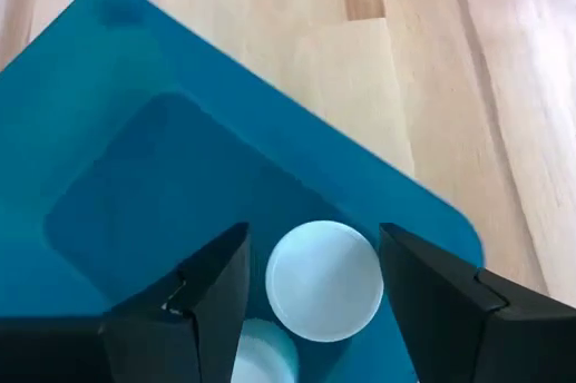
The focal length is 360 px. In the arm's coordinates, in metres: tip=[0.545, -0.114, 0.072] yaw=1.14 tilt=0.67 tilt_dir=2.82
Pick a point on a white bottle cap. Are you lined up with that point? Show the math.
White bottle cap: pixel (325, 281)
Where the gripper would land if it went straight down: (322, 242)
Gap right in the image ≈ 0.001 m
Gap up in the image ≈ -0.012 m
Image right, in the arm's axes = (cos(yaw), sin(yaw)) = (cos(1.14), sin(1.14)) = (0.418, 0.909)
Image up, in the arm's axes = (-sin(yaw), cos(yaw)) = (-0.909, 0.418)
Move = gap right × image right + gap up × image up = 0.001 × (0.418, 0.909) + (-0.012) × (-0.909, 0.418) = (0.011, -0.004) m
Target = tip + move = (0.545, -0.114) + (0.011, -0.004) = (0.556, -0.118) m
Length of the move = √(0.011² + (-0.004)²) = 0.012 m
Lined up (within 0.02 m)? 0.012 < 0.02, so yes
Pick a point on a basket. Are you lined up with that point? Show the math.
Basket: pixel (100, 149)
Where the gripper would land if it went straight down: (322, 242)
Gap right in the image ≈ -0.121 m
Gap up in the image ≈ 0.061 m
Image right, in the arm's axes = (cos(yaw), sin(yaw)) = (cos(1.14), sin(1.14)) = (0.418, 0.909)
Image up, in the arm's axes = (-sin(yaw), cos(yaw)) = (-0.909, 0.418)
Move = gap right × image right + gap up × image up = -0.121 × (0.418, 0.909) + 0.061 × (-0.909, 0.418) = (-0.106, -0.084) m
Target = tip + move = (0.545, -0.114) + (-0.106, -0.084) = (0.439, -0.198) m
Length of the move = √((-0.106)² + (-0.084)²) = 0.135 m
Lined up (within 0.02 m)? 0.135 ≥ 0.02, so no
